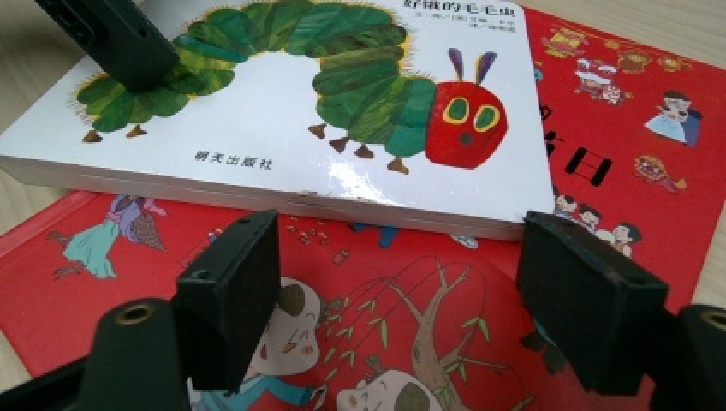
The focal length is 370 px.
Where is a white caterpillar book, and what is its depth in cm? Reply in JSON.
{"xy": [343, 110], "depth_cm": 11.7}
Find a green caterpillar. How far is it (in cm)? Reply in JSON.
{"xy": [399, 112], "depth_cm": 11.7}
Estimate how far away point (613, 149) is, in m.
0.134
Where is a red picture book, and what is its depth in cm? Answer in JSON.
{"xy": [416, 322], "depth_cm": 10.0}
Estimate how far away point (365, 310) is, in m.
0.102
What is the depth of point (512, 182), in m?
0.097
